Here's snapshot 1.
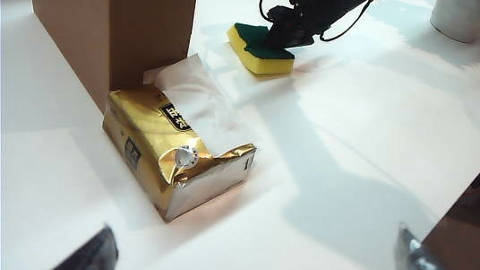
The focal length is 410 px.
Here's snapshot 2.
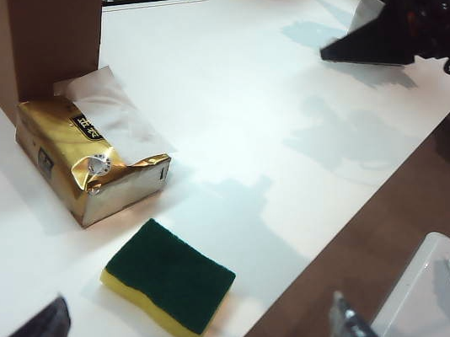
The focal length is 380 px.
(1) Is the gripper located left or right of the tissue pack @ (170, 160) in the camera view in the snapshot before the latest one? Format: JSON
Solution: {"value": "right"}
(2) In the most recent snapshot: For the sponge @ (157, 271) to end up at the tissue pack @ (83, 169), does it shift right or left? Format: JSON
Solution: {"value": "left"}
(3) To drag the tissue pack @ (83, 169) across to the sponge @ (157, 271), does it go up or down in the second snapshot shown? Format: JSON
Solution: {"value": "down"}
